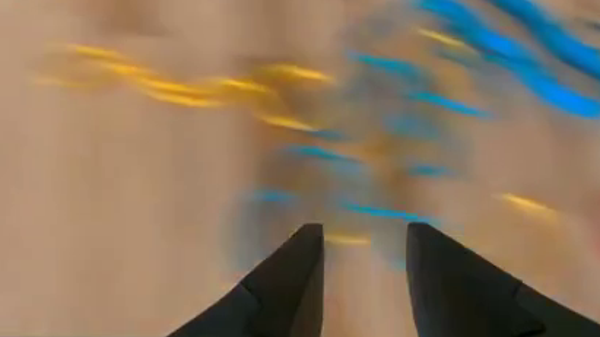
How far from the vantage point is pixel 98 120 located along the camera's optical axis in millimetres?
241

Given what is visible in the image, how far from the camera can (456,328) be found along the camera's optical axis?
7.5 cm

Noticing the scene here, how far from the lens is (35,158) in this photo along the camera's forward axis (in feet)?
0.747

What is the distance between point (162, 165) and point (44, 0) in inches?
5.27

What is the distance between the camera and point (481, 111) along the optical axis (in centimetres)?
26.7

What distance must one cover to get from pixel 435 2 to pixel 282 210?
0.184 m

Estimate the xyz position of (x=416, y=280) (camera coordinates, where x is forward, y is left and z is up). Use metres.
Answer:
(0.095, -0.024, -0.023)

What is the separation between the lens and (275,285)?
0.242 feet

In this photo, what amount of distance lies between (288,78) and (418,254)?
18.8cm

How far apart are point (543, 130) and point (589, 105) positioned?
41mm

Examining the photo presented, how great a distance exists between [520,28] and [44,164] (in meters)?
0.292

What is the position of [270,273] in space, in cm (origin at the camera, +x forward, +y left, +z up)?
(7.8, 0.5, -1.7)

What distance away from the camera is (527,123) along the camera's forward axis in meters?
0.265

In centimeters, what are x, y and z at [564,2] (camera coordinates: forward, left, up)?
(32.4, -18.9, 11.9)

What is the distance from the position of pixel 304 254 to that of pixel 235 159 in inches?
6.10

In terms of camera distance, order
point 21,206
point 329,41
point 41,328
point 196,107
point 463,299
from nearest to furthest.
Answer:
point 463,299
point 41,328
point 21,206
point 196,107
point 329,41

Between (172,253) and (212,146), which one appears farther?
(212,146)

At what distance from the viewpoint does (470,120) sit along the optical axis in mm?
262

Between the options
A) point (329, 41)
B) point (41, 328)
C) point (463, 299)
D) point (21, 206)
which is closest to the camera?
point (463, 299)

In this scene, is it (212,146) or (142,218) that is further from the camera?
(212,146)

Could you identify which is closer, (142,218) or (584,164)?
(142,218)

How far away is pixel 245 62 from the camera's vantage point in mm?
269

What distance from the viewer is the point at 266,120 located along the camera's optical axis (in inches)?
9.84
